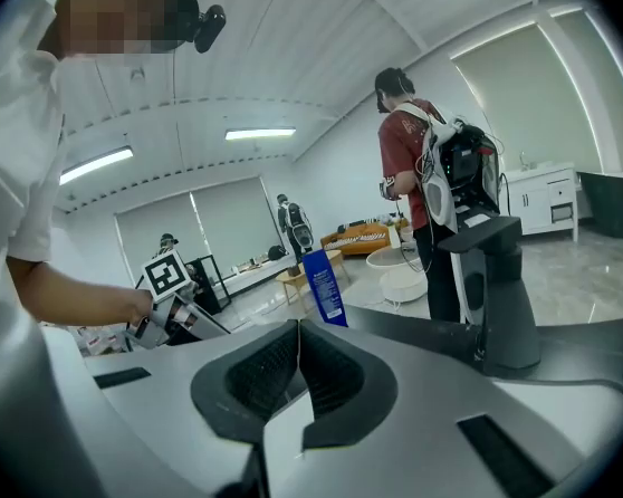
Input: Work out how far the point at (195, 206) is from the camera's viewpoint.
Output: 3.17 m
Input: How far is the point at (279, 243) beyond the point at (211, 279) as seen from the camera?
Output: 1.16 m
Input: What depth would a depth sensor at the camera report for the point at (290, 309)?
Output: 2.19 m
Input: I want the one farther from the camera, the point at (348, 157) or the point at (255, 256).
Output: the point at (255, 256)
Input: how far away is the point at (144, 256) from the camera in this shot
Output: 2.56 m
